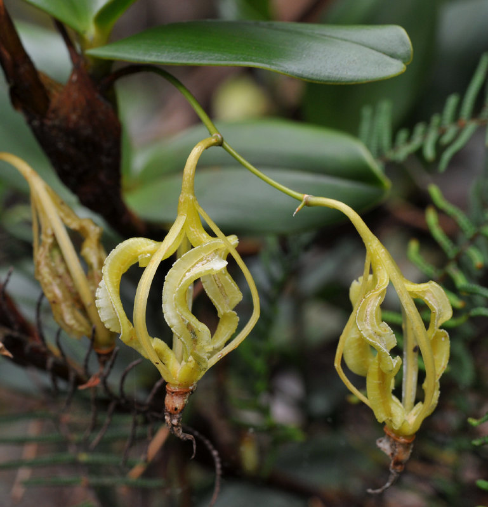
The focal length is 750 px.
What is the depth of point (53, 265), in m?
0.18
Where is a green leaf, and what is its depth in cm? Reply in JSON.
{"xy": [273, 48], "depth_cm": 16.6}
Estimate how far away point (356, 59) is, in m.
0.16
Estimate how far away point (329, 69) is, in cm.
15.9
